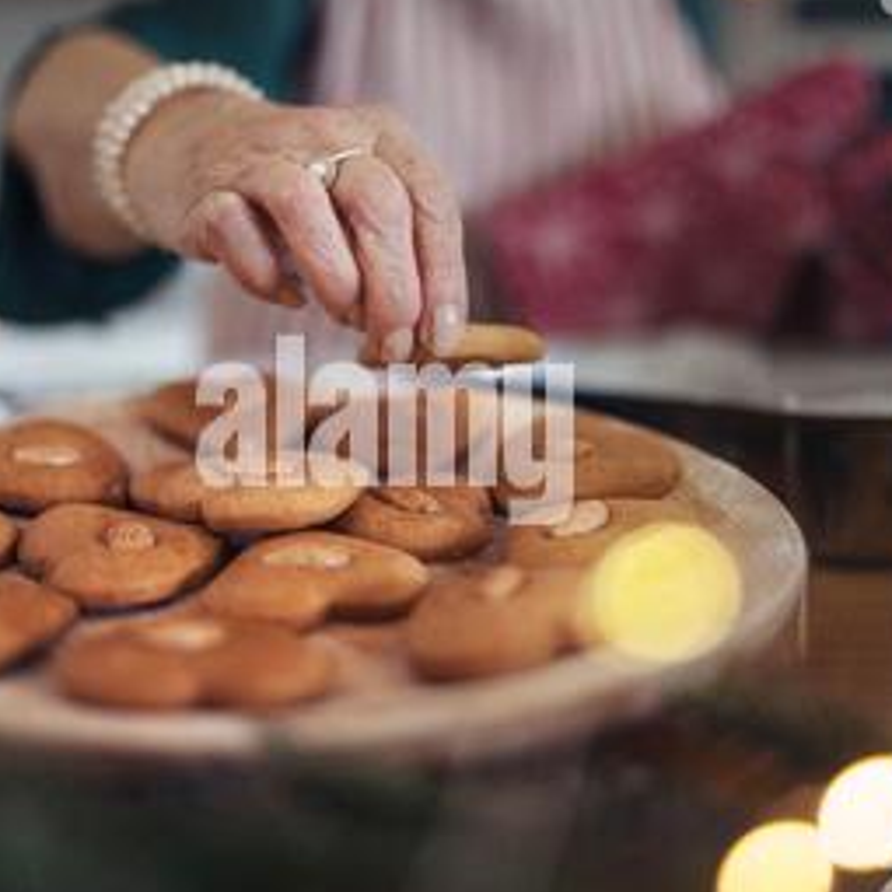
Along its longest axis, the light brown cookie seen at (194,666) measures 7.0 cm.
Of the pearl bracelet seen at (138,113) and the light brown cookie seen at (194,666), the more distant from the viewpoint is the pearl bracelet.
